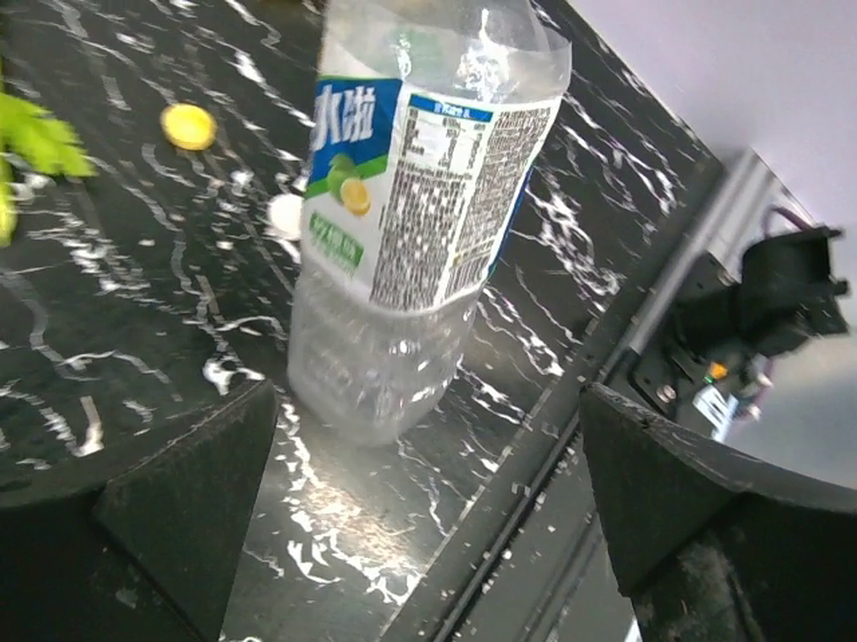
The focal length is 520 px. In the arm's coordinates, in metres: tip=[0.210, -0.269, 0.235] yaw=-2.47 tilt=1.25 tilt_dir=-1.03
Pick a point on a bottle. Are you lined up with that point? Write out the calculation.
Bottle: at (438, 92)
Spot straight below the gripper: (356, 429)
Offset right in the image ≈ -0.016 m (as if seen from straight overhead; perspective puts the point's pixel right of the landing spot)
Offset up in the image ≈ 0.063 m
Image right, in the arm's axes = (cos(yaw), sin(yaw)) = (cos(-2.47), sin(-2.47)) = (-0.783, -0.622)
Image up, in the arm's axes = (-sin(yaw), cos(yaw)) = (0.622, -0.783)
Move = offset right × image right + offset up × image up = -0.016 × (-0.783, -0.622) + 0.063 × (0.622, -0.783) = (0.052, -0.039) m
Target = tip + move = (0.210, -0.269) + (0.052, -0.039) = (0.262, -0.308) m
Length of the move = √(0.052² + (-0.039)²) = 0.065 m
Lined up (within 0.02 m)? 0.065 ≥ 0.02, so no
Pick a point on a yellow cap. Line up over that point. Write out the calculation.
Yellow cap: at (189, 126)
Spot straight below the gripper: (356, 429)
Offset right in the image ≈ -0.102 m
Offset up in the image ≈ 0.228 m
Image right, in the arm's axes = (cos(yaw), sin(yaw)) = (cos(-2.47), sin(-2.47)) = (-0.783, -0.622)
Image up, in the arm's axes = (-sin(yaw), cos(yaw)) = (0.622, -0.783)
Move = offset right × image right + offset up × image up = -0.102 × (-0.783, -0.622) + 0.228 × (0.622, -0.783) = (0.222, -0.115) m
Target = tip + move = (0.210, -0.269) + (0.222, -0.115) = (0.432, -0.384) m
Length of the move = √(0.222² + (-0.115)²) = 0.250 m
Lined up already (within 0.02 m)? 0.250 ≥ 0.02, so no
